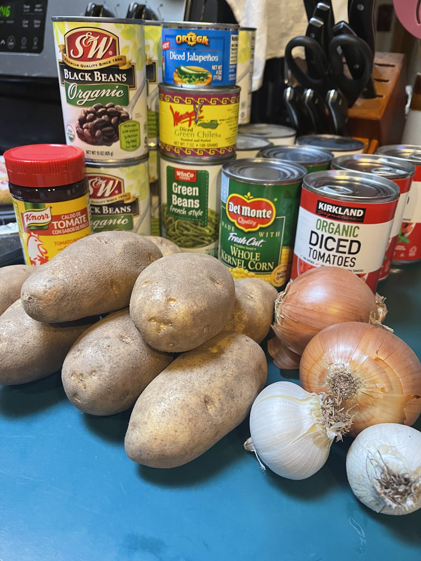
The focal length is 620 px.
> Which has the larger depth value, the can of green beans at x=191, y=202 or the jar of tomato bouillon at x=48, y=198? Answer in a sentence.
It would be the can of green beans.
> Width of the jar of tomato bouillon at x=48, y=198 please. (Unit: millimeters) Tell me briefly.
Just about 62 mm.
